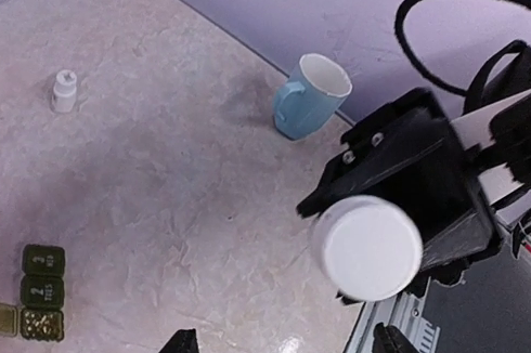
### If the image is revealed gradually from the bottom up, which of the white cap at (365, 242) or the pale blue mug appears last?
The pale blue mug

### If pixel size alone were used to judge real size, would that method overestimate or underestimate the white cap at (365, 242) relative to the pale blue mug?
Overestimate

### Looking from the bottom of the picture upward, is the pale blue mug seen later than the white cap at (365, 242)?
Yes

